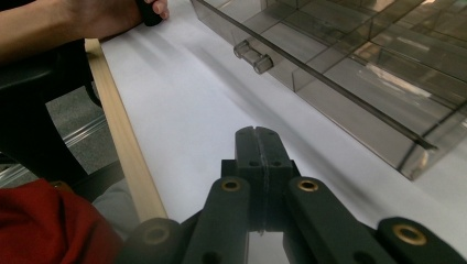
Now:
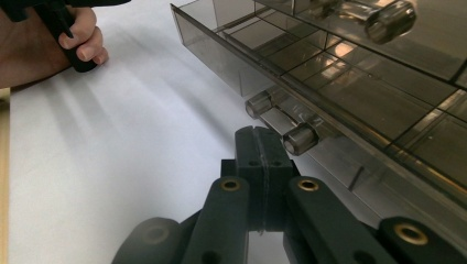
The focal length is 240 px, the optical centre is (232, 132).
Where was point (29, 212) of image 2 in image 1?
[137, 102]
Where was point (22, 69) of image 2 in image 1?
[110, 23]
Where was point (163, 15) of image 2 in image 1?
out of view
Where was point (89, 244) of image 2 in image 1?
[182, 113]
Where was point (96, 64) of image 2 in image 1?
[162, 19]
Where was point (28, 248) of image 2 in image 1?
[142, 118]
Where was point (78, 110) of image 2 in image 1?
[155, 48]
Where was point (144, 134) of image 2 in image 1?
[207, 57]
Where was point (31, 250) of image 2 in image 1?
[145, 118]
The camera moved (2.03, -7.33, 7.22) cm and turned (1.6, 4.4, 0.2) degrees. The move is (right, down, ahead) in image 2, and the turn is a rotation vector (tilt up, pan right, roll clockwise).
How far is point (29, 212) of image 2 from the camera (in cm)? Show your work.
In image 1: (137, 102)
Lens distortion: small
With the camera's turn undone = (137, 102) rotated by (-1.6, -4.4, -0.2) degrees = (115, 108)
Disparity in y = 108 − 212 = -104 px
Pixels from centre = 108 − 132 = -24 px
Depth = (focal length × move down − pixels from centre × move ahead) ÷ disparity = (240 × (-7.33) − (-24) × 7.22) ÷ (-104) = (-1759.2 − (-173.28)) ÷ (-104) = -1585.92 ÷ (-104) = 15.2 cm
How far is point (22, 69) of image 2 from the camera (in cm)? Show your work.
In image 1: (110, 23)
Lens distortion: small
With the camera's turn undone = (110, 23) rotated by (-1.6, -4.4, -0.2) degrees = (87, 27)
Disparity in x = 87 − 22 = 65 px
Pixels from centre = 87 − 232 = -145 px
Depth = (focal length × move right − pixels from centre × move ahead) ÷ disparity = (240 × 2.03 − (-145) × 7.22) ÷ 65 = (487.2 − (-1046.9)) ÷ 65 = 1534.1 ÷ 65 = 23.6 cm
